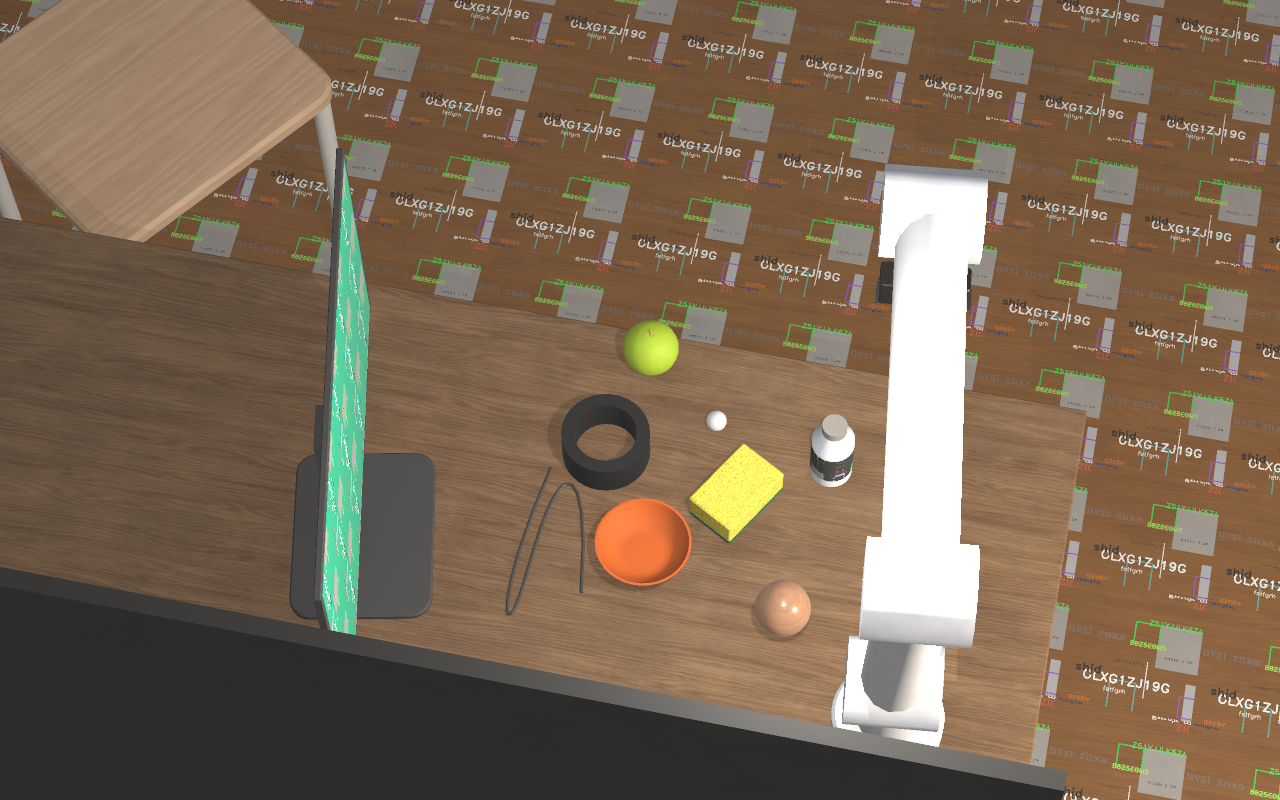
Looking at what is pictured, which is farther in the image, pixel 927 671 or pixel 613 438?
pixel 613 438

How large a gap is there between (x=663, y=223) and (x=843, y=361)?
388mm

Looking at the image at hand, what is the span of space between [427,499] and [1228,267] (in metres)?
1.756

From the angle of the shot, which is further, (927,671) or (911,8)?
(911,8)

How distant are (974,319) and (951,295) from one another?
1.741 meters

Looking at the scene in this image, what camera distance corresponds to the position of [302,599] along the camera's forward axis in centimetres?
354.9

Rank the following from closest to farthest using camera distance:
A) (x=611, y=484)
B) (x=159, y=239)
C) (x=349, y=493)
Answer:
1. (x=349, y=493)
2. (x=611, y=484)
3. (x=159, y=239)

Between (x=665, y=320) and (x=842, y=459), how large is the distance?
1264 mm

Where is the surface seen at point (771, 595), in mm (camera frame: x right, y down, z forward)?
(154, 229, 3487)

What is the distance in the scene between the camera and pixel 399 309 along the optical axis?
3.754m

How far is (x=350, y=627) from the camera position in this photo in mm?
3387

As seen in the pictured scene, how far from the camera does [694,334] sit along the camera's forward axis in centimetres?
478.7

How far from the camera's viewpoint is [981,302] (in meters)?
4.811

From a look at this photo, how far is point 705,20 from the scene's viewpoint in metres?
5.087

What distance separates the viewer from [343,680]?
2968 mm

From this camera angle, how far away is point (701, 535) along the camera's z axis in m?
3.597

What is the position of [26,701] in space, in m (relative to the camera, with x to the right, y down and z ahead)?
(-0.661, 0.325, 3.211)

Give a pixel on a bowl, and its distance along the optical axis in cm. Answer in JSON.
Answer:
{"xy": [643, 542], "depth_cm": 358.8}

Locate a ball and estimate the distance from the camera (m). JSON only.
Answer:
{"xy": [782, 608], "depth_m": 3.479}
